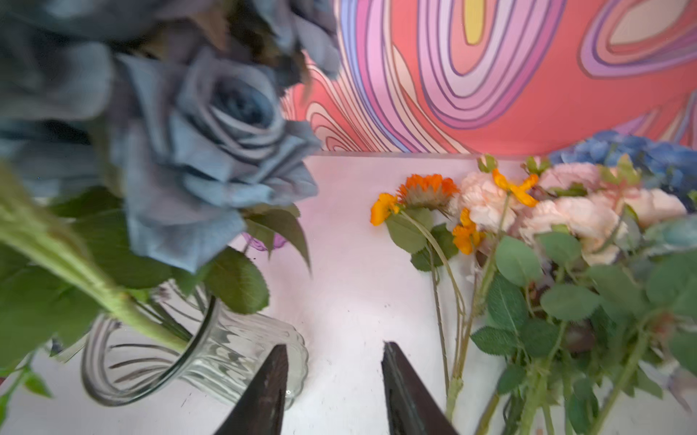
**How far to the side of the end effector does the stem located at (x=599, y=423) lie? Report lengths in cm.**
20.3 cm right.

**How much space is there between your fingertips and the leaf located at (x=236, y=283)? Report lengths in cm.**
Around 7.1 cm.

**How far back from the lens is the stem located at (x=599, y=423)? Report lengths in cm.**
Around 18.5 cm.

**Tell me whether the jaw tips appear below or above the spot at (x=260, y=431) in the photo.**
Above.

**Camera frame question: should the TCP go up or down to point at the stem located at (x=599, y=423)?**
Down.

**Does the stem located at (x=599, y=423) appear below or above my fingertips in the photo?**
Below.

